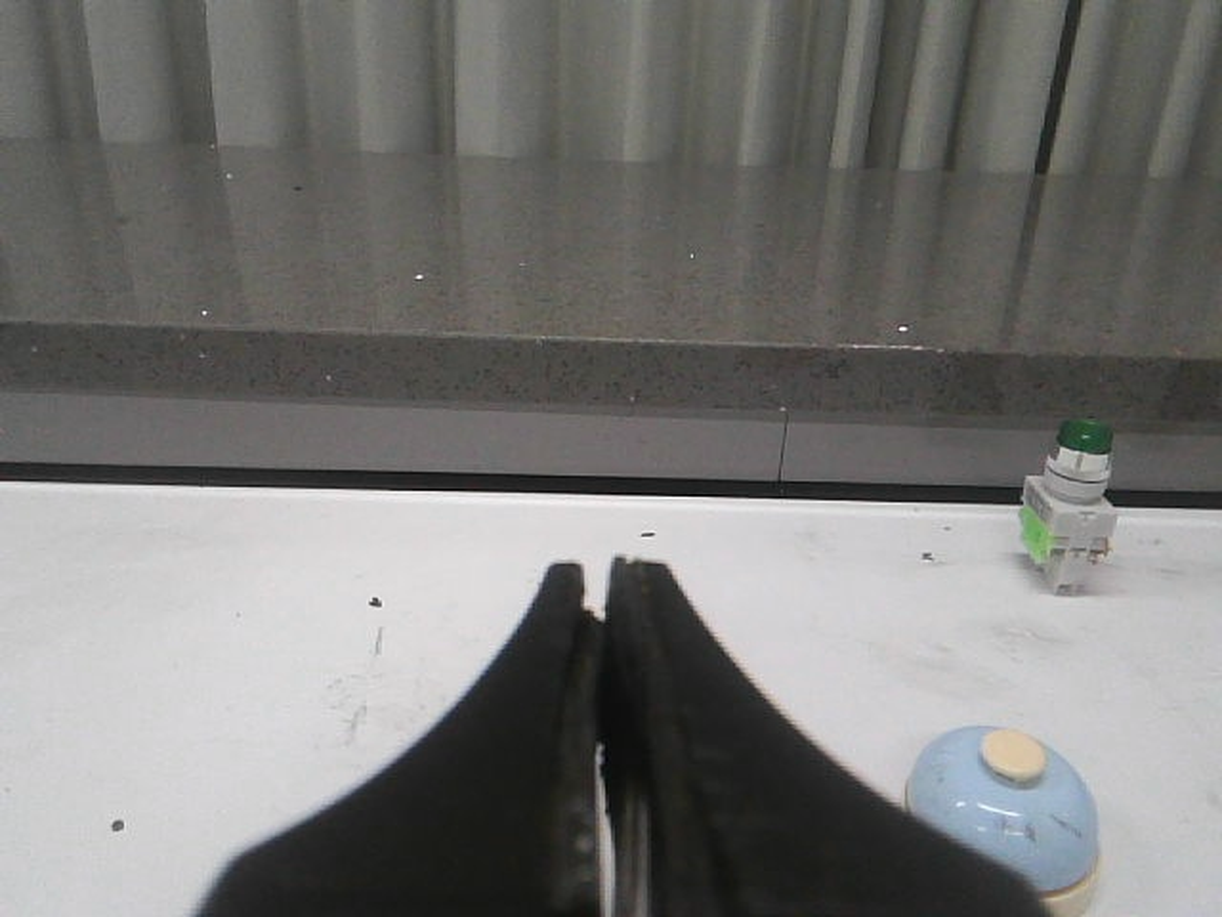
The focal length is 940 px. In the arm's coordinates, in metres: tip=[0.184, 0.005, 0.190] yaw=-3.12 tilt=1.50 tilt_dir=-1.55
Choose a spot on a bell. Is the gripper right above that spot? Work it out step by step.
Bell: pixel (1007, 812)
Going straight down, the gripper lands at: (608, 688)
Offset right in the image ≈ 0.129 m
Offset up in the image ≈ 0.119 m, ignoring height (the point only appears below the landing spot because of the viewpoint)
Image right, in the arm's axes = (cos(yaw), sin(yaw)) = (cos(-3.12), sin(-3.12)) = (-1.000, -0.022)
Image up, in the arm's axes = (-sin(yaw), cos(yaw)) = (0.022, -1.000)
Move = offset right × image right + offset up × image up = 0.129 × (-1.000, -0.022) + 0.119 × (0.022, -1.000) = (-0.126, -0.122) m
Target = tip + move = (0.184, 0.005) + (-0.126, -0.122) = (0.058, -0.117) m
Distance to move = √((-0.126)² + (-0.122)²) = 0.175 m
Lined up (within 0.02 m)? 0.175 ≥ 0.02, so no
